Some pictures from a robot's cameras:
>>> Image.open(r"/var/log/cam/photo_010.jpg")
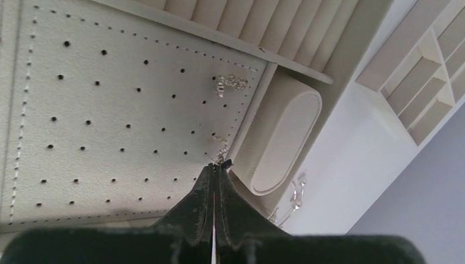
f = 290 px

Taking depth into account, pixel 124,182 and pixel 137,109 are 39 millimetres apart.
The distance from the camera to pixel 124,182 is 134 millimetres.
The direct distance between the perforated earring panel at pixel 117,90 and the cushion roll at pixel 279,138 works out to 91 millimetres.
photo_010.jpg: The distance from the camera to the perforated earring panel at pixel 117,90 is 110 millimetres.
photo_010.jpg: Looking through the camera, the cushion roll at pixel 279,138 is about 164 millimetres away.
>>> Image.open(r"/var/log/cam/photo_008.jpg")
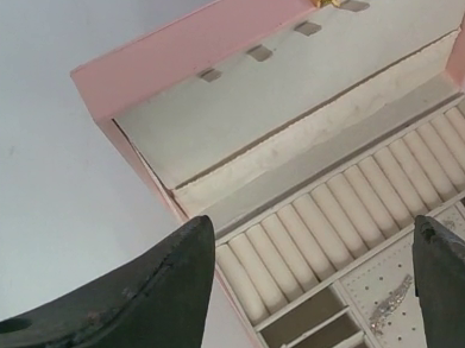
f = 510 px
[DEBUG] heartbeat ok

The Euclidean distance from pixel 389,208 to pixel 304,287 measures 84 millimetres.
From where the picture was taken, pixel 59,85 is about 474 millimetres away.
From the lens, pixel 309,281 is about 350 millimetres away.
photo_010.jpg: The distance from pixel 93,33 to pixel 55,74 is 19 millimetres.
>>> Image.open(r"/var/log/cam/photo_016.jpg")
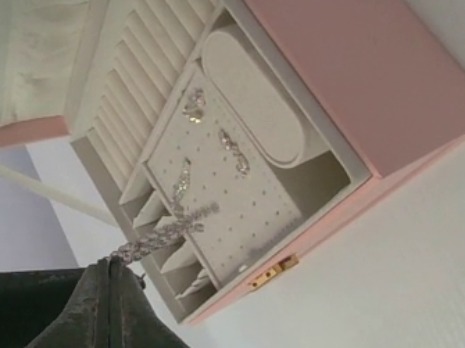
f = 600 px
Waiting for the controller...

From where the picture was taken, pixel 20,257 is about 840 millimetres away.
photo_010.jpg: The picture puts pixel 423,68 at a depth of 369 millimetres.
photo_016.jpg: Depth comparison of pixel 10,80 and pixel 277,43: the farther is pixel 10,80.
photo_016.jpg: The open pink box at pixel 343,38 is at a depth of 270 millimetres.
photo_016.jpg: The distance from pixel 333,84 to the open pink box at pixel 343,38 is 28 millimetres.
